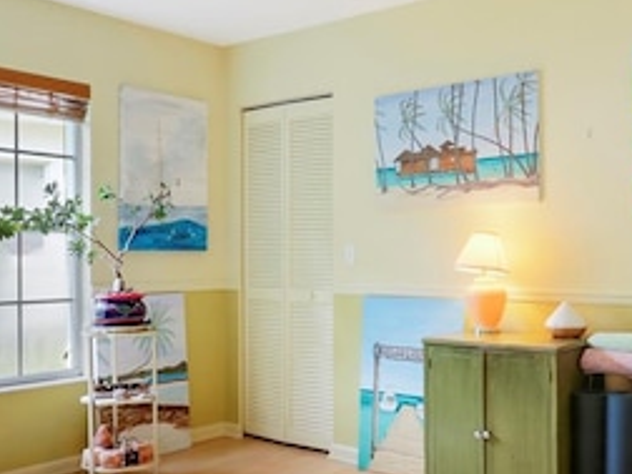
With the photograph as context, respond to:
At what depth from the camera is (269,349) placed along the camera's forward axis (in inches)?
197

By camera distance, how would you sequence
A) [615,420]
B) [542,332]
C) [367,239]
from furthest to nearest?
[367,239]
[542,332]
[615,420]

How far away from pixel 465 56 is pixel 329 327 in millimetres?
1786

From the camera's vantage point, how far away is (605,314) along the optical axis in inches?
140

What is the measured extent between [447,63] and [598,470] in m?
2.26

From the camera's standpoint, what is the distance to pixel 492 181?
3967 millimetres

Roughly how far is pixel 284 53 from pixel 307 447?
8.34 feet

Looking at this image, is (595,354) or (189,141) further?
(189,141)

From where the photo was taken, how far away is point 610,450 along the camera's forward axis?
9.94 feet

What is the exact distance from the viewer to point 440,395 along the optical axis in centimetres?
355

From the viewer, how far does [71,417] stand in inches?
172

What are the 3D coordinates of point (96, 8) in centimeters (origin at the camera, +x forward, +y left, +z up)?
(447, 125, 130)

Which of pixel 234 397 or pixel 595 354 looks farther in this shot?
pixel 234 397

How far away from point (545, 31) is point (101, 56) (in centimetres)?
253

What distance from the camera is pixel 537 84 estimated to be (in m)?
3.83

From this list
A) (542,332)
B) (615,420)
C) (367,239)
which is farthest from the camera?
(367,239)

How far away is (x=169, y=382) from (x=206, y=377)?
15.1 inches

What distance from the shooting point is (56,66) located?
4.36 m

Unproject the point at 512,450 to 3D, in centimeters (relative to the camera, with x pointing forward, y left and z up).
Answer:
(326, -88, -95)

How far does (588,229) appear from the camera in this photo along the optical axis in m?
3.65

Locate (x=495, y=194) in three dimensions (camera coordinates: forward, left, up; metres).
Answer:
(3.96, -0.95, 0.22)

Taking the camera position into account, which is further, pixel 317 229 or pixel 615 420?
pixel 317 229

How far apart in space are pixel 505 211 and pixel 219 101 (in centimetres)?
226
